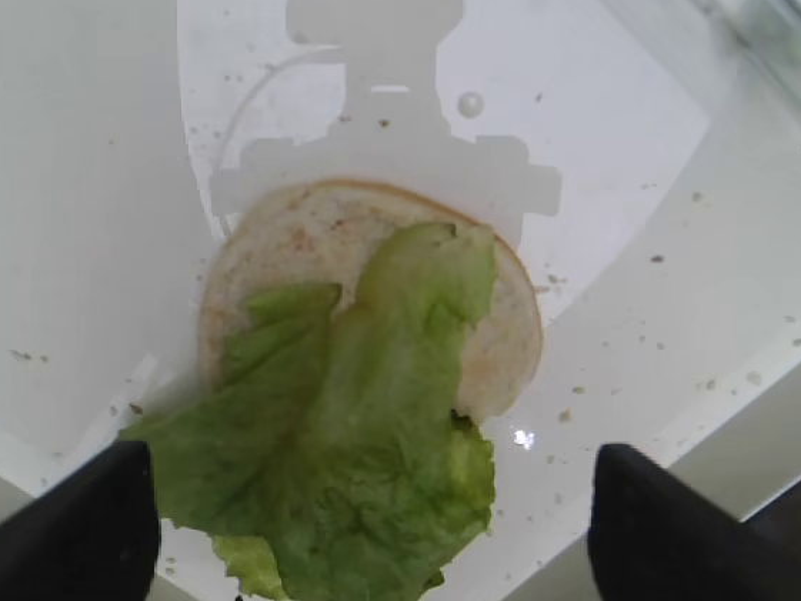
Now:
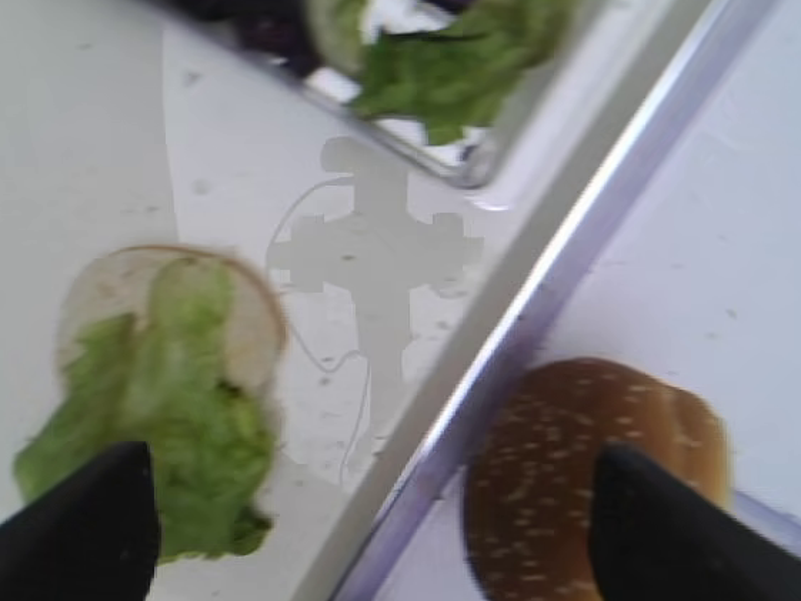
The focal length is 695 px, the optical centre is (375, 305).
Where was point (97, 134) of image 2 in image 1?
out of view
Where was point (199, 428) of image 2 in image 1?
[404, 466]
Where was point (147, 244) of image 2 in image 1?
[373, 183]
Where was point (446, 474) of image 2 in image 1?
hidden
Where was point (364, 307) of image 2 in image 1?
[656, 331]
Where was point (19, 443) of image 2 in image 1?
[122, 410]
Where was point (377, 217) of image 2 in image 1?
[723, 210]
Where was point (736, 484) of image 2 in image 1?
out of view
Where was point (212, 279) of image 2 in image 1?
[474, 261]
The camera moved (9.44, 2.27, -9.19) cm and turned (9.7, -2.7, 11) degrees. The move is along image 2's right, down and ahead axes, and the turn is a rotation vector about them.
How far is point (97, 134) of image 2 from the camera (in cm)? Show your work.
Match in image 1: out of view, so can't triangulate
Estimated depth ≈ 26.7 cm
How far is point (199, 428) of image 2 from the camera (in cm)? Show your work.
Match in image 1: (404, 466)
Lens distortion: small
With the camera's turn undone = (404, 466) rotated by (-9.7, 2.7, -11) degrees = (483, 584)
Disparity in x = 483 − 199 = 284 px
Pixels from centre = 483 − 375 = 108 px
Depth = (focal length × move right − pixels from centre × move ahead) / disparity = (695 × 9.44 − 108 × (-9.19)) / 284 = (6560.8 − (-992.52)) / 284 = 7553.32 / 284 = 26.6 cm
